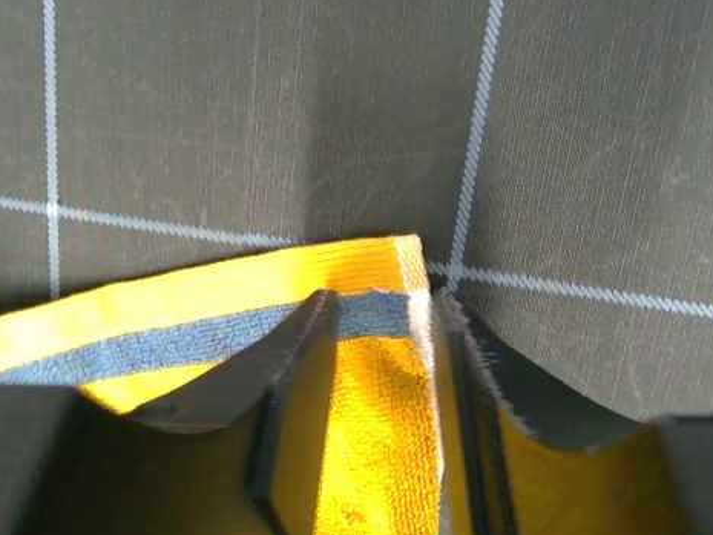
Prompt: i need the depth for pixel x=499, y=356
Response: 3.9in

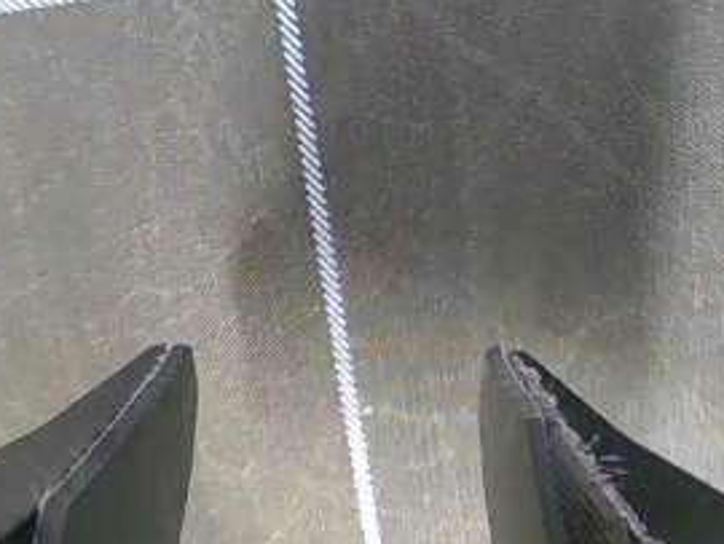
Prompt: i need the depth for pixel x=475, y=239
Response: 6.2in

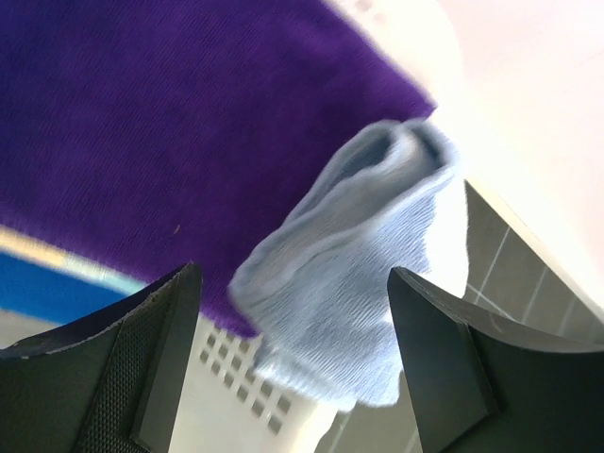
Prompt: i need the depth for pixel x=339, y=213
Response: 5.8in

